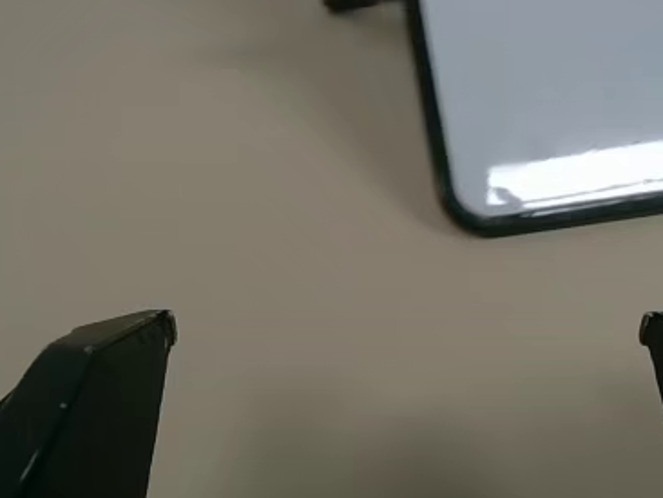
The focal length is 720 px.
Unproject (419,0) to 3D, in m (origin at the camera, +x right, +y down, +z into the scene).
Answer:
(0.023, -0.065, 0.190)

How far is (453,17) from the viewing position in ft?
0.62

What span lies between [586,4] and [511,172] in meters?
0.05

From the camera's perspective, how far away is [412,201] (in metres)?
0.21

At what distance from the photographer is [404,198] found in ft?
0.68

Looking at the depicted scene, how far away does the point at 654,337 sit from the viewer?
3.89 inches

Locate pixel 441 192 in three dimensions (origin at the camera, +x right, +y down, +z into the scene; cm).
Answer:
(2.8, -1.4, 18.4)

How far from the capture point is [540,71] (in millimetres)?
186

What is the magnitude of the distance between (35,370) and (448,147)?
13.1 centimetres

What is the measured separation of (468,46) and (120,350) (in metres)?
0.14

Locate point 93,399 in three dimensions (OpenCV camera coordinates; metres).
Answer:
(-0.024, 0.015, 0.072)

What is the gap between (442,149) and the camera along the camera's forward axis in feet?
0.60

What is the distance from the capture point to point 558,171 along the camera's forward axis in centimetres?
18.0

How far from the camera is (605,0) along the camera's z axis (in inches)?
7.49

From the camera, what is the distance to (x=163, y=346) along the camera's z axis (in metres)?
0.10
